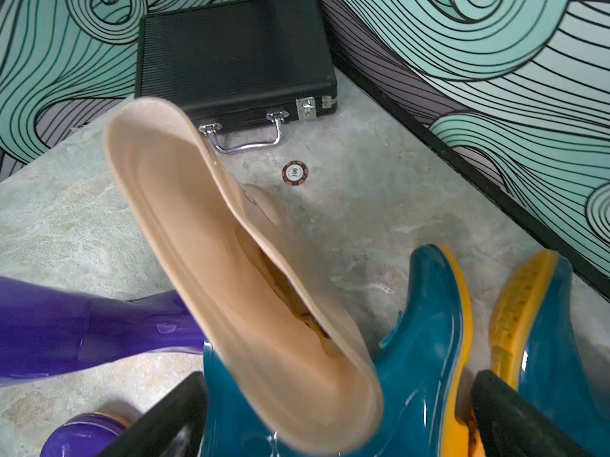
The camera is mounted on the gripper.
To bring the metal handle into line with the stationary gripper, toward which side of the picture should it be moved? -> right
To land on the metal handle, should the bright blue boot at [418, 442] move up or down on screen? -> up
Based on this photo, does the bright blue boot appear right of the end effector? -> yes
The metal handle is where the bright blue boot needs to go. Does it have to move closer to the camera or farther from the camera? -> farther
